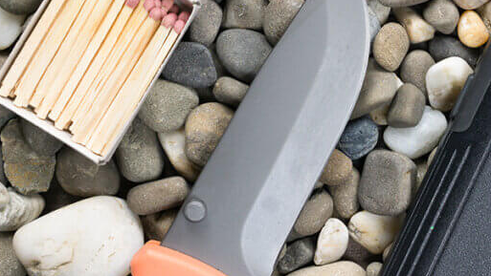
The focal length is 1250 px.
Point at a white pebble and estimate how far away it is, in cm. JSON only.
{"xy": [80, 245], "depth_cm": 34.6}
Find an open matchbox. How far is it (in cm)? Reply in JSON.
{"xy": [131, 109], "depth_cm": 33.9}
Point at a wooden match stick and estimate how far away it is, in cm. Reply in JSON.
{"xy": [75, 42], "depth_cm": 34.2}
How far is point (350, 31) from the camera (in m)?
0.34
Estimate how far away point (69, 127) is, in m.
0.34
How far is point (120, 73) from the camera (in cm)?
34.1
